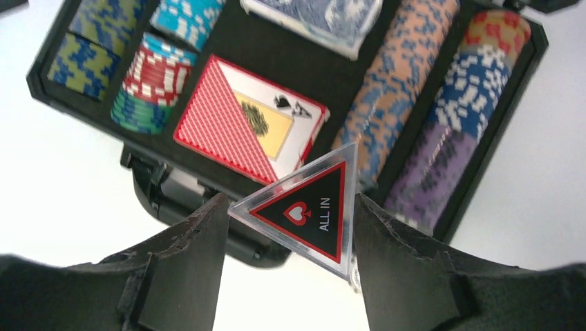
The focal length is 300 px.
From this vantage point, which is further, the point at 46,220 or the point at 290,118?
the point at 46,220

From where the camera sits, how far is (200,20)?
0.670 ft

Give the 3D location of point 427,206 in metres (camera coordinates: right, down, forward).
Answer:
(0.087, 0.027, 0.197)

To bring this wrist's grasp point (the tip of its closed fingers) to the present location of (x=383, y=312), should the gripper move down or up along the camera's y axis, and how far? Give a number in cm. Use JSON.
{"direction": "down", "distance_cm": 3.0}

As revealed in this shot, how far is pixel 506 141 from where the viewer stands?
0.262 m

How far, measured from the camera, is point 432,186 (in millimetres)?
197

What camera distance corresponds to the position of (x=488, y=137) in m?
0.210

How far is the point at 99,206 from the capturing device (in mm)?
268

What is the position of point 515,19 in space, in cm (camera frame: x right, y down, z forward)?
(14.5, -9.7, 19.5)

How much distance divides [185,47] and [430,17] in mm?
170

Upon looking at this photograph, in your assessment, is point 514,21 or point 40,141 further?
point 40,141

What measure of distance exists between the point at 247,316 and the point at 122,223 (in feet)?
0.461

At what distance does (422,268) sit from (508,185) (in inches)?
10.00

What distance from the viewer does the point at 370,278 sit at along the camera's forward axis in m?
0.109

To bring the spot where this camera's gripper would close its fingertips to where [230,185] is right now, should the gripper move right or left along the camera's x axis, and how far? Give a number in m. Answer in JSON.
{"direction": "left", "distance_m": 0.045}

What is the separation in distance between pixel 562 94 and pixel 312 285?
0.280 metres

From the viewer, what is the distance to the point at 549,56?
26.2 centimetres

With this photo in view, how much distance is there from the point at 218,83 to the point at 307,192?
0.111 m

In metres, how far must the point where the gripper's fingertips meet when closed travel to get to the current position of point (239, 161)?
0.071

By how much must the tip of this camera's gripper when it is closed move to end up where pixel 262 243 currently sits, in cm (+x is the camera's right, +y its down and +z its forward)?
(-2.6, 4.8, 9.8)

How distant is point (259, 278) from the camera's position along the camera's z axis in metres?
0.266

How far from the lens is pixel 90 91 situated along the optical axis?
21.0cm

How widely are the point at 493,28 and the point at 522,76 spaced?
0.144 feet

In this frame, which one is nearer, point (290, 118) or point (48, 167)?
point (290, 118)

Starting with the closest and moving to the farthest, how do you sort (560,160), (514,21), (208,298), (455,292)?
(455,292)
(208,298)
(514,21)
(560,160)

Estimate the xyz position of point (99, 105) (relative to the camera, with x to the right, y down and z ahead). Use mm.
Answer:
(-145, -44, 218)

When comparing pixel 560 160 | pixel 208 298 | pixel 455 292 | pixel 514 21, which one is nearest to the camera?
pixel 455 292
